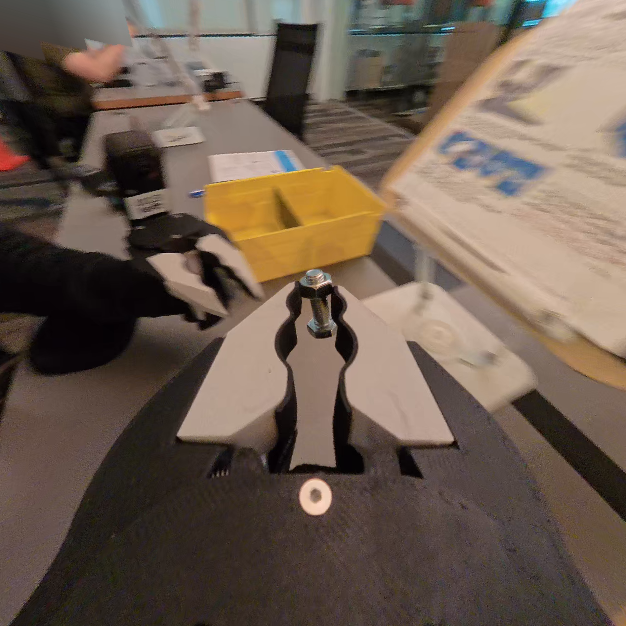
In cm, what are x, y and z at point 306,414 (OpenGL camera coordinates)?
(-0.7, -12.6, -32.7)

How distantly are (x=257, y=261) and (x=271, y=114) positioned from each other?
156.3 centimetres

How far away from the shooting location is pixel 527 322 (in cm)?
21.6

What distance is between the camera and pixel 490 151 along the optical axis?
27.7cm

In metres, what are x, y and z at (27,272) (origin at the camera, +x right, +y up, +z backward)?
(-0.356, 0.050, -0.336)

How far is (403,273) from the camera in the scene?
1.666 ft

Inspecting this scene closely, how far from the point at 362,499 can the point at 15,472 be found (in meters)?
0.423

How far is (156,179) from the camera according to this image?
26.1 cm

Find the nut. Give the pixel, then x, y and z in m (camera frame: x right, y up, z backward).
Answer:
(314, 284), at (0.001, 0.014, -0.135)

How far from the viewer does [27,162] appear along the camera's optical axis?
8.947 feet

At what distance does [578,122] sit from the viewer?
0.762 ft

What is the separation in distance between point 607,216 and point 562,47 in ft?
0.627

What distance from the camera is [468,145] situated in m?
0.295

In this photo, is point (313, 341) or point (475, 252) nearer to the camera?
point (475, 252)

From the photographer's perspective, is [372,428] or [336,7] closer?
[372,428]

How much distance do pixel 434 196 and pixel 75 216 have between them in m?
0.811

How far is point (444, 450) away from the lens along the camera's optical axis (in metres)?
0.061

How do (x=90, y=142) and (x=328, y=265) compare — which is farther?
(x=90, y=142)
